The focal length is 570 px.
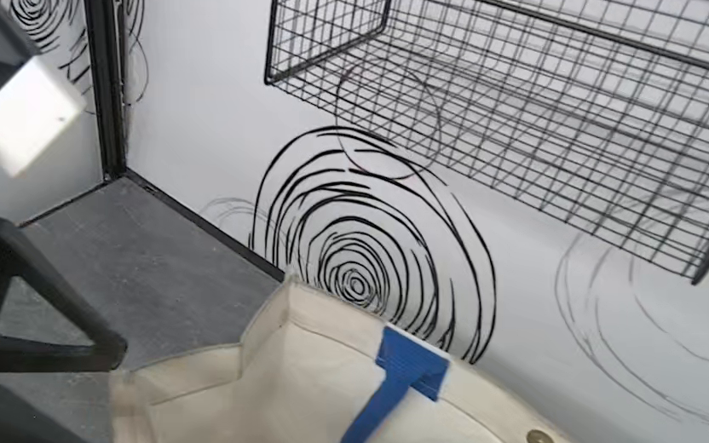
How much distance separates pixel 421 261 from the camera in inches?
25.47

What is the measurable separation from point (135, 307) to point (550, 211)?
42.7cm

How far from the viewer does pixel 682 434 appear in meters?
0.562

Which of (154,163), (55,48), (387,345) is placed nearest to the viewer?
(387,345)

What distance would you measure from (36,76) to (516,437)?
29.0cm

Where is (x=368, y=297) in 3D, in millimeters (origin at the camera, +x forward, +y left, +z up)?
(701, -10, -85)

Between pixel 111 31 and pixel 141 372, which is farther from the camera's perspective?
pixel 111 31

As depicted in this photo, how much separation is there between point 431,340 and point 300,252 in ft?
0.609

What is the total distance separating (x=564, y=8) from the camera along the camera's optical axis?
0.453m

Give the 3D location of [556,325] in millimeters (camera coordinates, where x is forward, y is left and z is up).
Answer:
(589, -175, -91)

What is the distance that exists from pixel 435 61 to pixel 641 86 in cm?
14.8

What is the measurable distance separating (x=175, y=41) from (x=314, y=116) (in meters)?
0.230

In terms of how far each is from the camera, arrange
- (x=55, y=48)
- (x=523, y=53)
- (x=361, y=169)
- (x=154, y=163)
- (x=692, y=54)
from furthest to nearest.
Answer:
(x=154, y=163) → (x=55, y=48) → (x=361, y=169) → (x=523, y=53) → (x=692, y=54)

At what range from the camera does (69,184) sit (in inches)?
31.49

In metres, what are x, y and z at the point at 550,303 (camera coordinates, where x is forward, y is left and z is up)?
(0.585, -0.169, -0.072)

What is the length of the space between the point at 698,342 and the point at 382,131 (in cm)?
30.7

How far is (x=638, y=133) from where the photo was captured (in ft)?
1.583

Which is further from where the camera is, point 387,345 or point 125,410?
point 387,345

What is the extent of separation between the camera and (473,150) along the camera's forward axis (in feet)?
1.865

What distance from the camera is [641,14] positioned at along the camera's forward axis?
43.2cm

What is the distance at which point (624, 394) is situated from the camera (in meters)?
0.577

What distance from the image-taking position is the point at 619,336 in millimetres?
562

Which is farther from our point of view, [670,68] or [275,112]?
[275,112]
